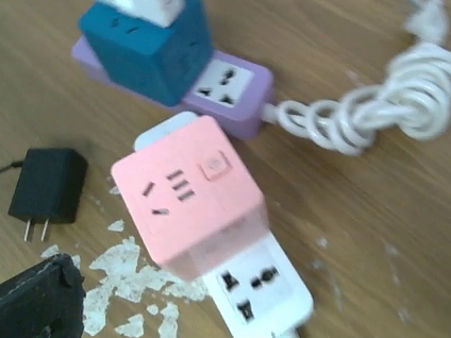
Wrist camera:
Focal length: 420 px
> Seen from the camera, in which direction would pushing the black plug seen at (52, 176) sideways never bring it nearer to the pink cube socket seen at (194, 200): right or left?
left
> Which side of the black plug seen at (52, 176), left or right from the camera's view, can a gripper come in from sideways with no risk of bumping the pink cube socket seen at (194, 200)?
left
